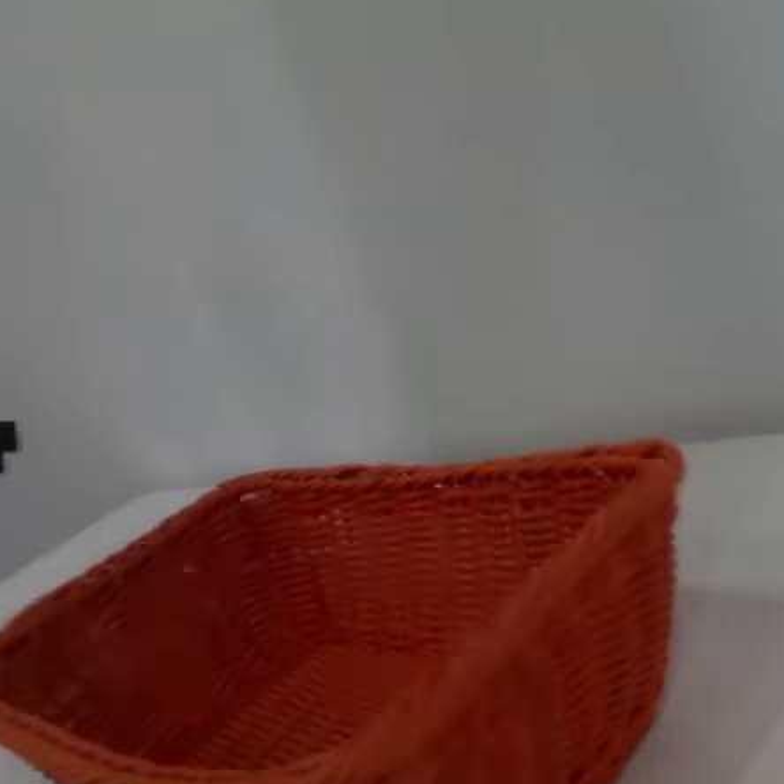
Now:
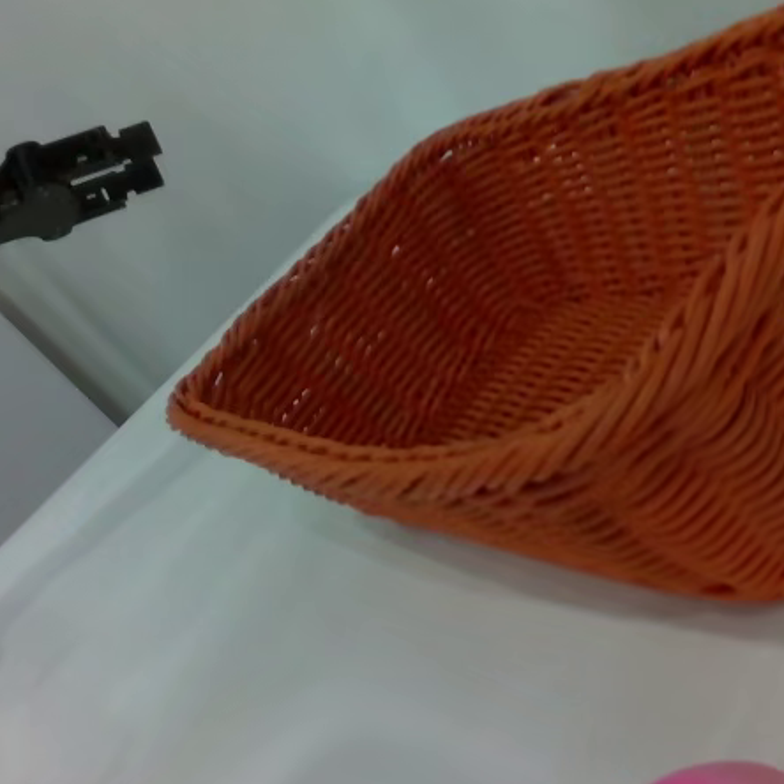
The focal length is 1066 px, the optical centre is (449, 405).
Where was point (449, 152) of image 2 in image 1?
[250, 495]
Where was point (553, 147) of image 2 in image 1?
[337, 512]
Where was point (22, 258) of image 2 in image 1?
out of view
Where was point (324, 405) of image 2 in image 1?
[92, 702]
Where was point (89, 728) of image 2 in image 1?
out of view
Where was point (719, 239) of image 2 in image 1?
[459, 618]
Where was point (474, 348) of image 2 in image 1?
[239, 670]
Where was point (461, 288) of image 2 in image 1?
[238, 613]
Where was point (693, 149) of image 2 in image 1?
[449, 541]
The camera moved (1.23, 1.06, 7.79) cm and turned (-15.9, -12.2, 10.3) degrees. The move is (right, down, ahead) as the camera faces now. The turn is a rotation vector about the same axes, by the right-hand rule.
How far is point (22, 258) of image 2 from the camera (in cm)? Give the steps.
Match in image 1: out of view, so can't triangulate
Depth ≈ 154.7 cm
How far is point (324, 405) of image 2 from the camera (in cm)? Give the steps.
Match in image 1: (92, 702)
Lens distortion: small
With the camera's turn undone = (92, 702) rotated by (15.9, 12.2, -10.3) degrees = (368, 428)
Parallax in x = 368 - 324 = 44 px
Pixels from centre = 368 - 449 = -81 px
Depth = (focal length · move right - pixels from centre · move ahead) / parallax = (1066 · 1.23 - (-81) · 7.79) / 44 = (1311.18 - (-630.99)) / 44 = 1942.17 / 44 = 44.1 cm
